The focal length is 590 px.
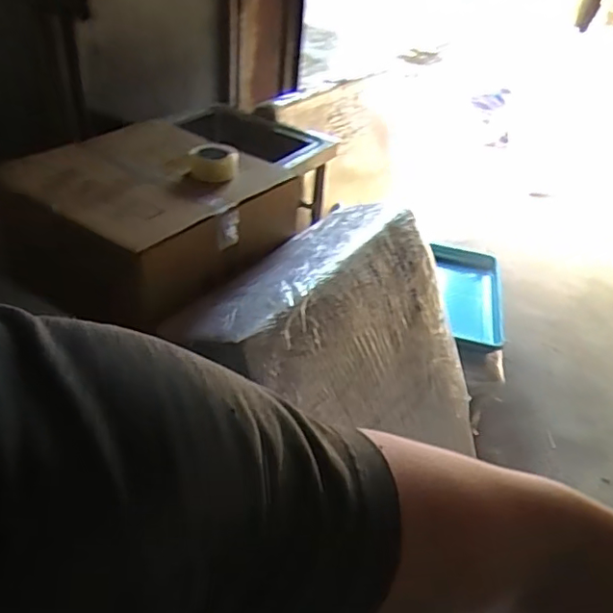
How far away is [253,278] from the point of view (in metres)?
1.319

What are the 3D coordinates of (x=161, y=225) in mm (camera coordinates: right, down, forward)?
(-310, -172, 1246)

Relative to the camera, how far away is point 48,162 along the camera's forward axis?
1394 mm

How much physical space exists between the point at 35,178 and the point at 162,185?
0.872 ft

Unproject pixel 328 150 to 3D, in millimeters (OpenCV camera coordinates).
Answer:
(76, -534, 2022)

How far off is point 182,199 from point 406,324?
1.960 feet

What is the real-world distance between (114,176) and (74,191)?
0.431ft

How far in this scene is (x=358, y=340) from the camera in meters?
1.258

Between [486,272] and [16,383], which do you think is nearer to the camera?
[16,383]

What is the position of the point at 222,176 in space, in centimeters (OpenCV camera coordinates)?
(-19.8, -30.7, 138.6)

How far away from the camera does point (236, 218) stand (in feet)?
4.193

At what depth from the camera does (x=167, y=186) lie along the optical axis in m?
1.340

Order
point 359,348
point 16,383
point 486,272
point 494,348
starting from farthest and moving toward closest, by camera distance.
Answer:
point 486,272 → point 494,348 → point 359,348 → point 16,383

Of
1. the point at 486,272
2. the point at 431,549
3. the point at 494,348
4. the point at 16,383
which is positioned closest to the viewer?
the point at 16,383

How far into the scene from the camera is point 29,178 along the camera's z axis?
125.7 centimetres

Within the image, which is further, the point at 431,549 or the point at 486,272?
the point at 486,272

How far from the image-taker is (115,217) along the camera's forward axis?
1252 millimetres

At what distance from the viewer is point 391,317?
1.376 metres

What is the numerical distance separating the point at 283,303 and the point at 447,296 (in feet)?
3.616

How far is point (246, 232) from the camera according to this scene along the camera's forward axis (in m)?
1.373

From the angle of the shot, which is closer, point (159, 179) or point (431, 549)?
point (431, 549)

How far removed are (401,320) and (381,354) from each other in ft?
0.385

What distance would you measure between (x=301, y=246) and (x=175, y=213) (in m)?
0.310
